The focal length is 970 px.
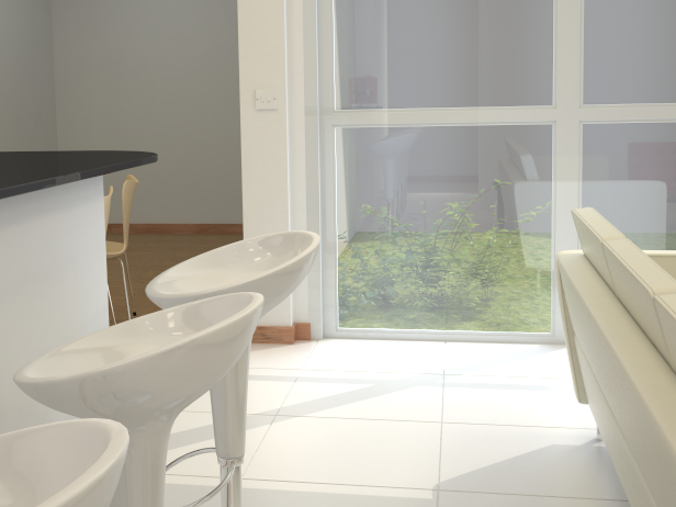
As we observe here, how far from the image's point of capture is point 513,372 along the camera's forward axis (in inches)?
190

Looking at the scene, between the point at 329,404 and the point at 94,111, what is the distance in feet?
20.2

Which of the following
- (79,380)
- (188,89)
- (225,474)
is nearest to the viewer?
(79,380)

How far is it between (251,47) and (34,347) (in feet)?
10.9

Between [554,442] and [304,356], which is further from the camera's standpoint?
[304,356]

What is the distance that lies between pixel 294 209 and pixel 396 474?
212 cm

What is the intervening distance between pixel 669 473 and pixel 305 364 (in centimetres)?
321

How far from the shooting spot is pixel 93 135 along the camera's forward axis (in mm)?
9671

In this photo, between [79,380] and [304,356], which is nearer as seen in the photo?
[79,380]

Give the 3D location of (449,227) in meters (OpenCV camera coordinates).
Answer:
(0.60, -0.14, 5.34)

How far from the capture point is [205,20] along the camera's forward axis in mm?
9342

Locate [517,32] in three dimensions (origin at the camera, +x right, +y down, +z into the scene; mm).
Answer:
(938, -1161, 5131)

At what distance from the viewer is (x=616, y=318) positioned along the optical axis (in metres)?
2.72

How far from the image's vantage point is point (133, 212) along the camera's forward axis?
9756mm

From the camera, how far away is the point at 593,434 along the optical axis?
399 cm

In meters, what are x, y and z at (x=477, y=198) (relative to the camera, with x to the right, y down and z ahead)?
(0.75, -0.30, 5.30)

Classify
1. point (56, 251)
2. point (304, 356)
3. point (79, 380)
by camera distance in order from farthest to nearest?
point (304, 356) → point (56, 251) → point (79, 380)

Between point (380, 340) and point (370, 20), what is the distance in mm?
1755

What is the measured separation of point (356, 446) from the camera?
152 inches

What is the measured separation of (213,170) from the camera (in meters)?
9.58

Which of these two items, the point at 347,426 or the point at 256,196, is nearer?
the point at 347,426

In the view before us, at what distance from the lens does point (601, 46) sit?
509cm

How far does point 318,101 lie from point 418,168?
25.7 inches
